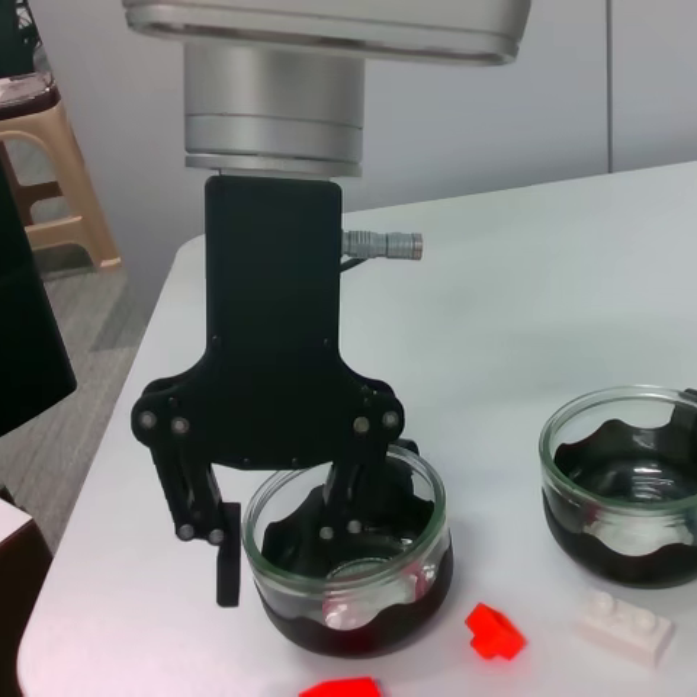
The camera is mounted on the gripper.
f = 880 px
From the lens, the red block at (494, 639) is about 311mm away.
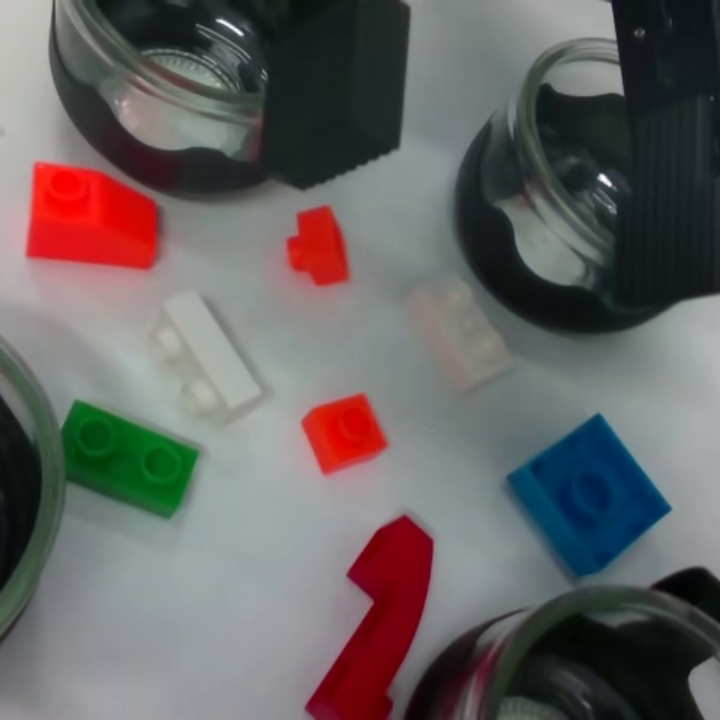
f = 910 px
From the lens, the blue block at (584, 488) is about 238mm away.
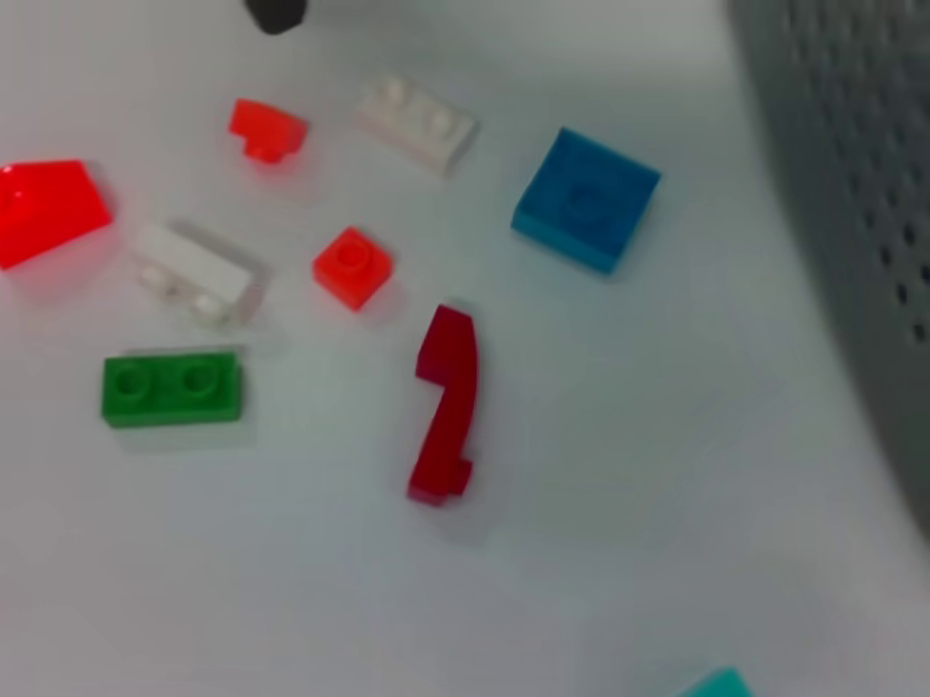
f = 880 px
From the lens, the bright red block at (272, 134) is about 243mm away.
